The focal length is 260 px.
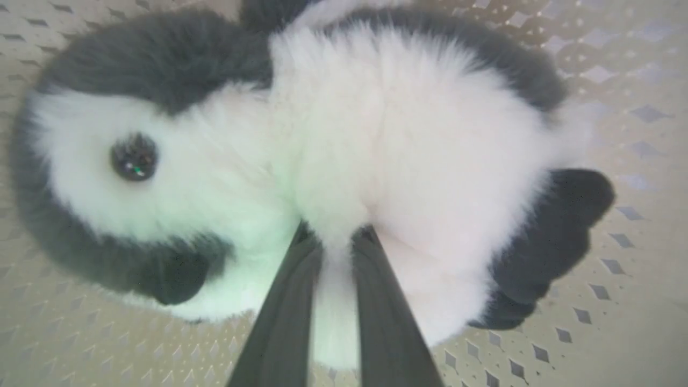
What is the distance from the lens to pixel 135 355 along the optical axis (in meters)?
0.149

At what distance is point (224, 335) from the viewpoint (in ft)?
0.572

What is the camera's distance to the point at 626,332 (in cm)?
9.8

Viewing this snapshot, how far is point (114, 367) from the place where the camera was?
5.39 inches

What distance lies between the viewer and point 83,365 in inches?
5.04

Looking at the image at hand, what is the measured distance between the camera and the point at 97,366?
132 millimetres

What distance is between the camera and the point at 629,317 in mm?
98

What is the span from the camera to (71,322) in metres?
0.134
